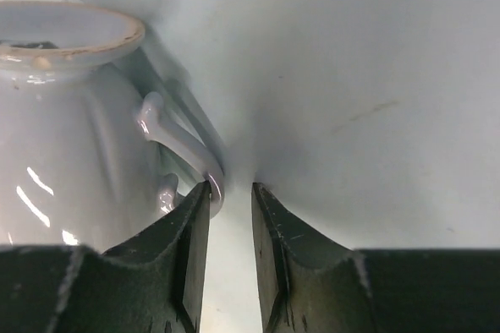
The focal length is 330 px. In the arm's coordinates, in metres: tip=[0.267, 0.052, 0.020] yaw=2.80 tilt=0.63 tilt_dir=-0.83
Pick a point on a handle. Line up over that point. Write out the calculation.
Handle: at (158, 128)
Spot straight below the gripper: (239, 180)
Offset right in the picture ≈ -0.024 m
Offset up in the picture ≈ 0.032 m
Picture right, in the arm's axes = (cos(yaw), sin(yaw)) = (cos(2.80), sin(2.80)) = (-0.942, 0.335)
Picture up, in the arm's axes = (-sin(yaw), cos(yaw)) = (-0.335, -0.942)
Move = offset right * picture right + offset up * picture up = -0.024 * (-0.942, 0.335) + 0.032 * (-0.335, -0.942) = (0.012, -0.038) m
Target = tip + move = (0.267, 0.052) + (0.012, -0.038) = (0.279, 0.014) m
Distance to move = sqrt(0.012^2 + (-0.038)^2) = 0.040 m
Lined up before the move (within 0.02 m)? 0.040 >= 0.02, so no
